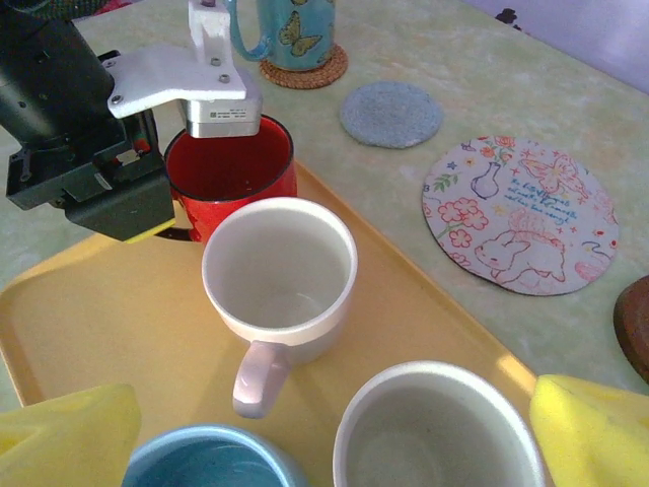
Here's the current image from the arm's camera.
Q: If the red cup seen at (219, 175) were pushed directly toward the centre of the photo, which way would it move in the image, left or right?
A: Right.
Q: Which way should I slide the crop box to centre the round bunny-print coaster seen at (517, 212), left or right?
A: Right.
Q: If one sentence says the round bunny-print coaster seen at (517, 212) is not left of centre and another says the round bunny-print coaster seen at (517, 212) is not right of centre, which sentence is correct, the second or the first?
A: The first.
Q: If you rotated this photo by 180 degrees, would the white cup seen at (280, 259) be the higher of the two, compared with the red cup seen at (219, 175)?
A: Yes.
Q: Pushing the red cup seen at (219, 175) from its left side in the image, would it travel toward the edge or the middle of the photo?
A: The middle.
